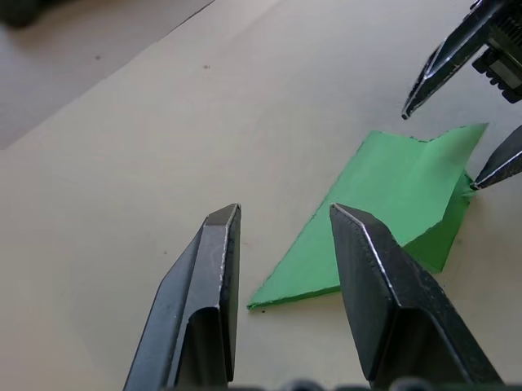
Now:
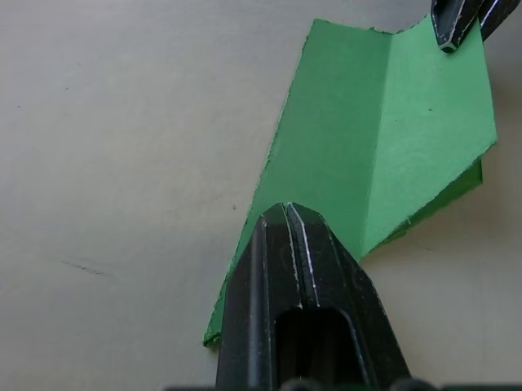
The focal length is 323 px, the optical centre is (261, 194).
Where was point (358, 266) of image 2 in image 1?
on the gripper
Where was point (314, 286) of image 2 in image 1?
on the gripper
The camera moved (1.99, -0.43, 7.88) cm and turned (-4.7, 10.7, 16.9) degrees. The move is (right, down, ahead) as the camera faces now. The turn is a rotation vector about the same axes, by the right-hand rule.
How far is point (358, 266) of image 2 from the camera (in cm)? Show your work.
Match in image 1: it moves with the camera, so can't triangulate
Depth ≈ 6.9 cm
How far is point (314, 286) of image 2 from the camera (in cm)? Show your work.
Match in image 1: it moves with the camera, so can't triangulate
Depth ≈ 6.1 cm
